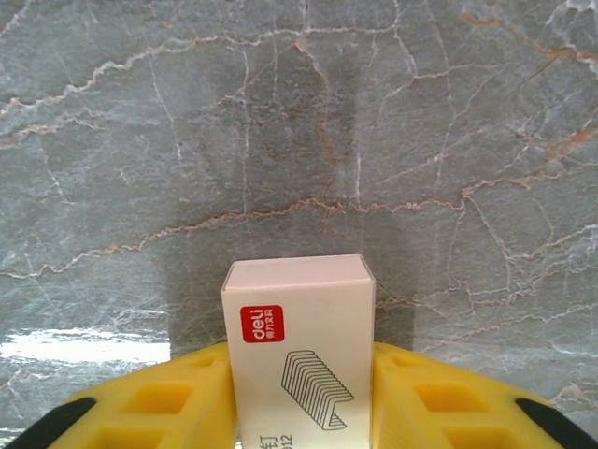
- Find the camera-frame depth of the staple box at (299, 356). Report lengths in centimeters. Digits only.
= 7.7
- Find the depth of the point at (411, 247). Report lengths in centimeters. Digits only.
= 8.7
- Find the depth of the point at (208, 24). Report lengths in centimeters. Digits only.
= 7.1
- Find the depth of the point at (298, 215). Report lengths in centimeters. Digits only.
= 8.4
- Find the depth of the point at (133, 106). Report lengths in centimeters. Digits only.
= 7.5
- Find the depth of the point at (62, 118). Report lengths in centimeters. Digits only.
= 7.5
